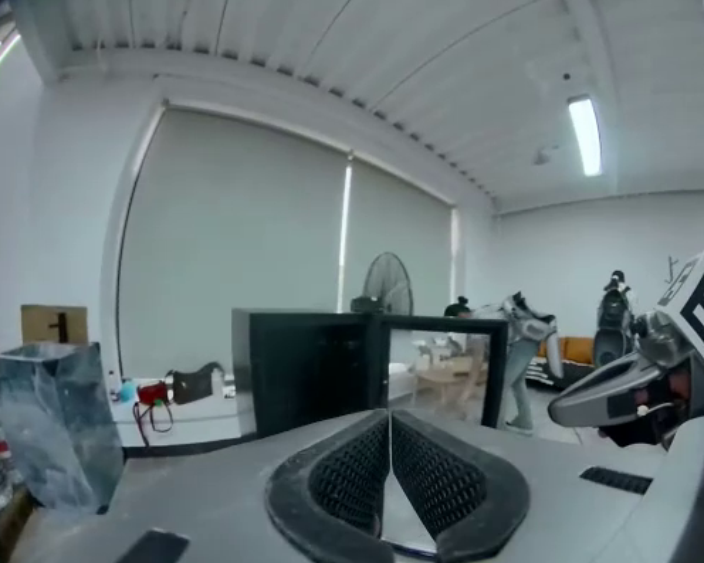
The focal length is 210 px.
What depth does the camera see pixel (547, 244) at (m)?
About 2.54 m.

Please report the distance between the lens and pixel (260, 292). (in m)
About 1.65 m.

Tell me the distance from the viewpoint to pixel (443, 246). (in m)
About 2.87 m.

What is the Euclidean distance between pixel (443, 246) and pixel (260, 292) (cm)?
About 243 cm.

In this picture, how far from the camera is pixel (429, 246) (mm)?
About 2699 mm.

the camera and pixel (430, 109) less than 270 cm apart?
Yes.

